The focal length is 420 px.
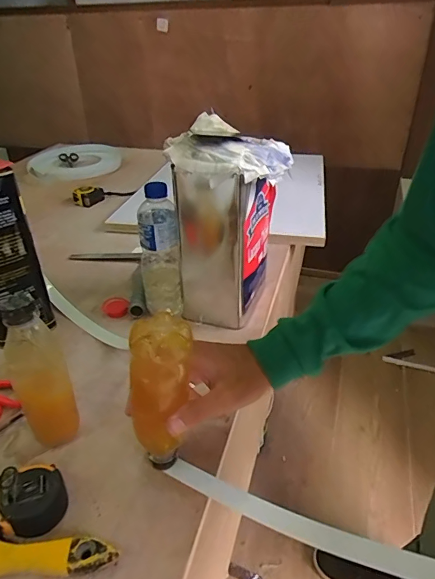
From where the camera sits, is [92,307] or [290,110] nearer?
[92,307]

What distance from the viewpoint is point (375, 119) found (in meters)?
1.505

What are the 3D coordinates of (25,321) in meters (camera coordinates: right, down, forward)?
(-0.176, 0.030, 0.379)

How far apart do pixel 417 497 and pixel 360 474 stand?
0.454 feet

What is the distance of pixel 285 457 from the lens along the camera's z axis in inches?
45.23

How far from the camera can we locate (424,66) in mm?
1388

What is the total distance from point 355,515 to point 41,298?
89.7 centimetres

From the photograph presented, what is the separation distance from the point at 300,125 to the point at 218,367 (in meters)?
1.319

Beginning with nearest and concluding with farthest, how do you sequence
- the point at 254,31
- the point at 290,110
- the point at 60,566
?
the point at 60,566, the point at 254,31, the point at 290,110

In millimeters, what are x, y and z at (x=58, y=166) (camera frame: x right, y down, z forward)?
(-468, -362, 1227)

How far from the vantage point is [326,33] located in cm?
134.8

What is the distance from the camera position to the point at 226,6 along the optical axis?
1.372 meters

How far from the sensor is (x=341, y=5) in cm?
131.1

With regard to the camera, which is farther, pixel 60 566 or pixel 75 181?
pixel 75 181

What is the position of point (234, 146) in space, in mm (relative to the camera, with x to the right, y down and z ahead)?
(21, -178, 520)

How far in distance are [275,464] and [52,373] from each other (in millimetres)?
881

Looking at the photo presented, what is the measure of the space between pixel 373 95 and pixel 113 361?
1.359 meters

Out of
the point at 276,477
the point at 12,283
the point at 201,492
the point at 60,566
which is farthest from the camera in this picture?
the point at 276,477

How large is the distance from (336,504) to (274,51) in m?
1.357

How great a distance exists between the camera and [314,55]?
138.8cm

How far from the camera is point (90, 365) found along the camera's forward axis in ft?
1.844

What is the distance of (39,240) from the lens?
0.876 m

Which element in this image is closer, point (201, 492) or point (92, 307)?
point (201, 492)
